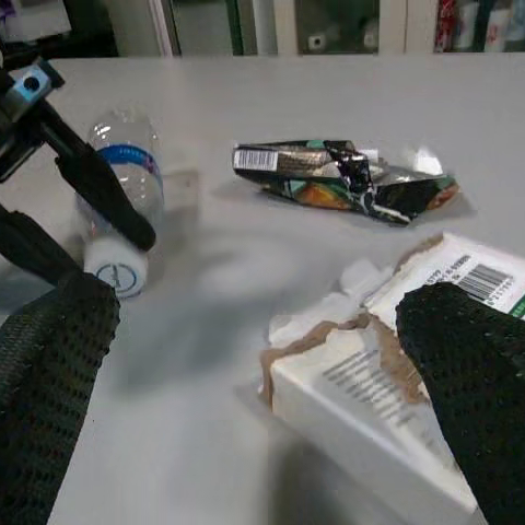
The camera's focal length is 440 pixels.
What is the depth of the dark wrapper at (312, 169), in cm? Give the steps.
Actual size ≈ 13.6 cm
Opposite edges: (233, 153), (450, 198)
Size in pixels = sqrt((450 - 233)^2 + (198 - 153)^2) = 222 px
Distance from the camera = focal length * actual size / size in pixels = 440 * 13.6 / 222 = 27.0 cm
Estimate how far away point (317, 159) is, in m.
0.264
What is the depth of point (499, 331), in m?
0.071
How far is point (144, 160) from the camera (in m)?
0.272
